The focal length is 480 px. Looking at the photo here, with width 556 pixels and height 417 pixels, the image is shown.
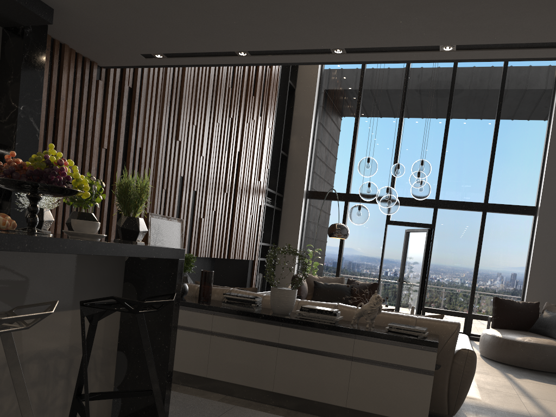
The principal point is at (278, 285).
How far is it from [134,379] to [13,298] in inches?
30.2

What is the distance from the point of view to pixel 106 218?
14.8 feet

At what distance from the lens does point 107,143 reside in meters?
4.40

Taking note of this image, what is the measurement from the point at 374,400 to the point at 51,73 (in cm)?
354

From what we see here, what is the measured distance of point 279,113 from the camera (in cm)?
924

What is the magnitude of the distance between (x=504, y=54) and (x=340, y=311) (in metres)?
2.14

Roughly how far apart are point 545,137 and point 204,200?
6236mm

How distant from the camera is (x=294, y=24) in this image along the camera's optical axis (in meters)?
3.04

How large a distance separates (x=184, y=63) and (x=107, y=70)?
880 millimetres

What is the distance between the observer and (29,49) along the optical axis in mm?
3366

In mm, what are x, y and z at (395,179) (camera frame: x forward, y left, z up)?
(9273, -2294, 2066)

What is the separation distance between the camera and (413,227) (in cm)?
2594

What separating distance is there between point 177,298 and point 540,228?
26.0 feet

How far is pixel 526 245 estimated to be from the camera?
858 centimetres

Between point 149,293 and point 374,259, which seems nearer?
point 149,293

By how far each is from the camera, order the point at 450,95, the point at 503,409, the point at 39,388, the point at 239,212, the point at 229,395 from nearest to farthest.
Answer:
the point at 39,388, the point at 229,395, the point at 503,409, the point at 239,212, the point at 450,95

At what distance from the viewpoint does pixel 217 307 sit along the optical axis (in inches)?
150

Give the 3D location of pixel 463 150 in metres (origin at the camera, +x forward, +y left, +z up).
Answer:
(8.89, -3.47, 2.53)

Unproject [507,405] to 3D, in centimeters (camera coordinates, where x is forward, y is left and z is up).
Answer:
(448, -216, -113)

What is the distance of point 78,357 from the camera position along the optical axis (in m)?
2.11

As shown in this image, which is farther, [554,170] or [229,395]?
[554,170]

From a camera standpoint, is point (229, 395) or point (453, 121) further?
point (453, 121)

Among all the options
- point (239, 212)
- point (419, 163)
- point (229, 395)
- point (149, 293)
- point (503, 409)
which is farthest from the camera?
point (239, 212)
